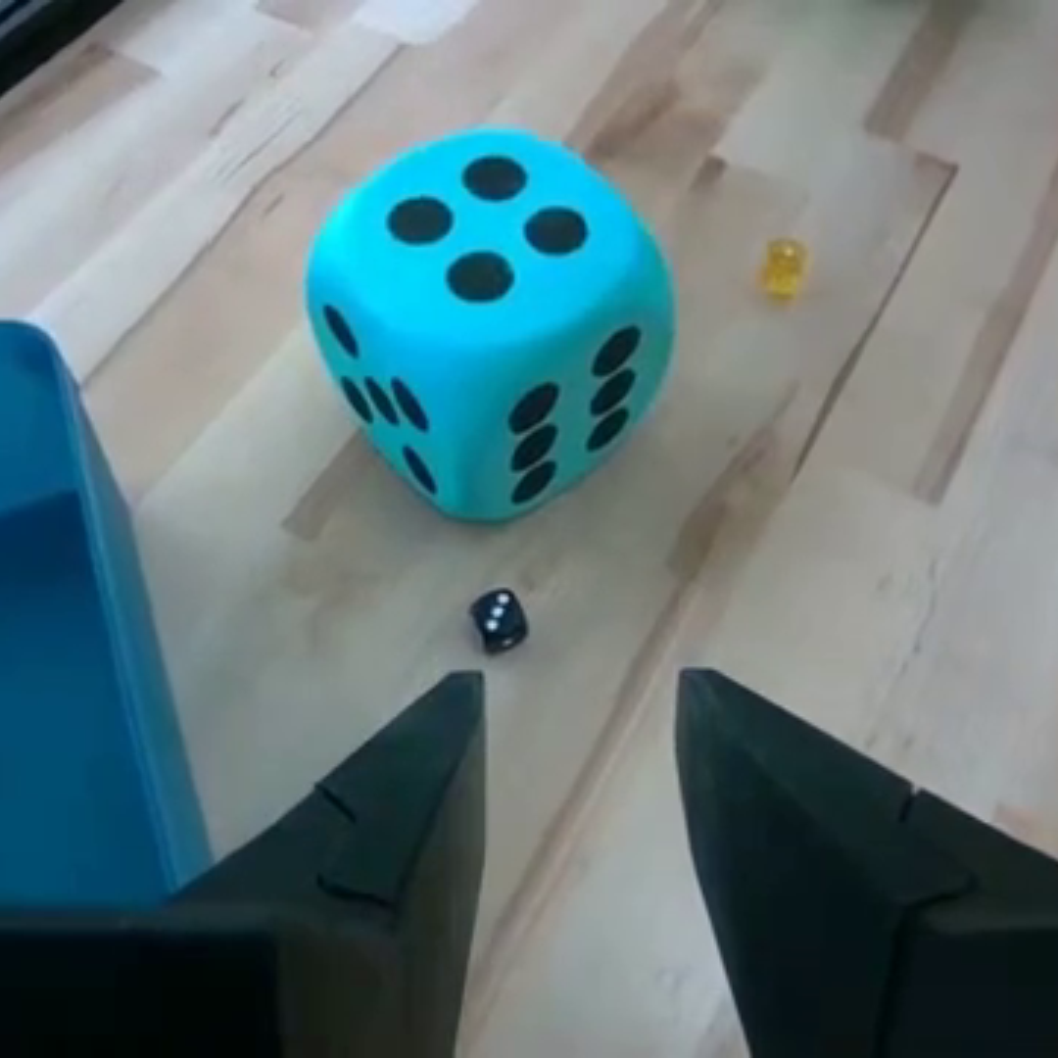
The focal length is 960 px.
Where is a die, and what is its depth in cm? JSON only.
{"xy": [486, 268], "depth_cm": 24.1}
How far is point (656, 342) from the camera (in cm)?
26.5
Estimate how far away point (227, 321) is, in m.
0.338
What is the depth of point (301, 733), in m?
0.267
